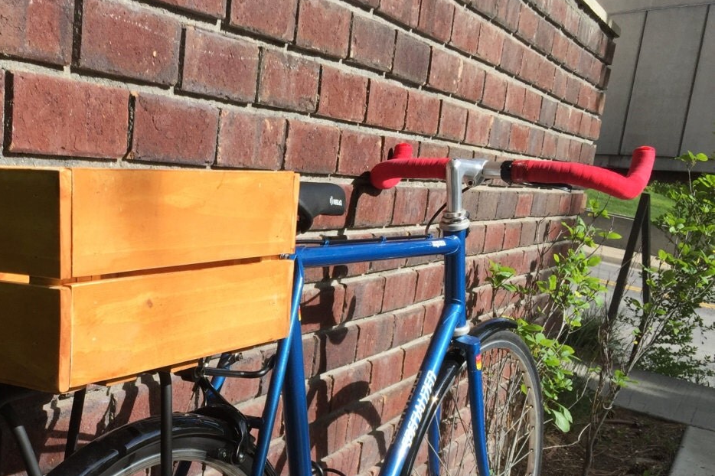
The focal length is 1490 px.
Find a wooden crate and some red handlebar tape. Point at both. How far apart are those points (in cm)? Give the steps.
Wooden crate: pixel (81, 267), depth ≈ 134.0 cm
Red handlebar tape: pixel (526, 171), depth ≈ 208.6 cm
Difference in the image plane ≈ 62.4 cm
Depth difference = 208.6 - 134.0 = 74.6 cm
Distance = √(difference in the image plane² + depth difference²) = √(62.4² + 74.6²) = 97.3 cm
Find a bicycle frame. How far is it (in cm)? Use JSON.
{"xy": [297, 455], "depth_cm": 193.9}
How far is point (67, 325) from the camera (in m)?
1.333
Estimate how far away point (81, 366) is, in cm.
135.5
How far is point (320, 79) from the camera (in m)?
2.149
